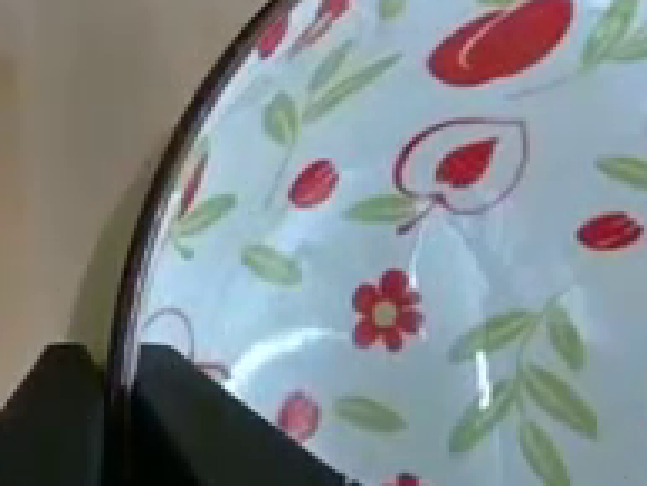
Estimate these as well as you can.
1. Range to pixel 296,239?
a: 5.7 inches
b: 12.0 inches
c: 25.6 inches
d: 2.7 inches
a
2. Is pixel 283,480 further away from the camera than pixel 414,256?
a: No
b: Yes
a
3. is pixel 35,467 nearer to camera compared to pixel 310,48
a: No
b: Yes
b
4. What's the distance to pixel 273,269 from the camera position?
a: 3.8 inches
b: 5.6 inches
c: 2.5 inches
b
